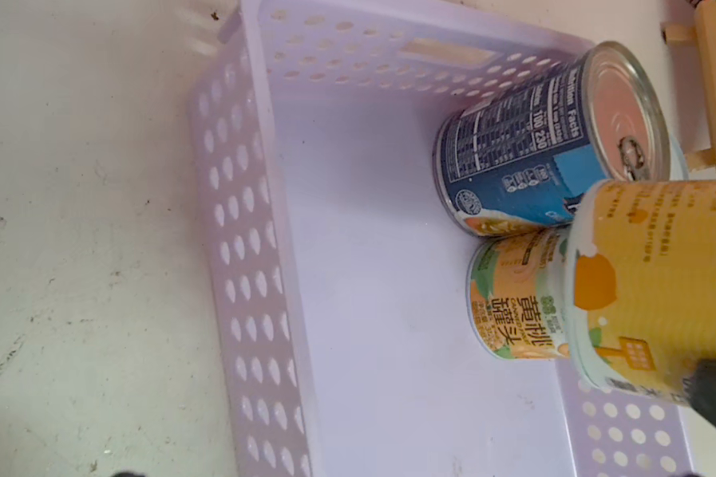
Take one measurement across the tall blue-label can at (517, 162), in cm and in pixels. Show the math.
True span ≈ 13.3 cm
Endpoints: (441, 196), (656, 101)
Apparent span = sqrt((656 - 441)^2 + (196 - 101)^2) = 235 px
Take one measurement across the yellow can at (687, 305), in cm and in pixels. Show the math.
True span ≈ 6.1 cm
Endpoints: (686, 182), (689, 380)
Apparent span = sqrt((689 - 686)^2 + (380 - 182)^2) = 198 px
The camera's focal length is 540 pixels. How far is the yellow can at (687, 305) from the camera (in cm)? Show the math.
Depth = focal length * true span / apparent span = 540 * 6.1 / 198 = 16.6 cm
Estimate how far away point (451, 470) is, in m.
0.30
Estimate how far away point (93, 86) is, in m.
0.22
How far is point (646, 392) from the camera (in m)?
0.18
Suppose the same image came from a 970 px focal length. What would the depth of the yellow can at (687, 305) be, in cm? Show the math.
Depth = focal length * true span / apparent span = 970 * 6.1 / 198 = 29.9 cm
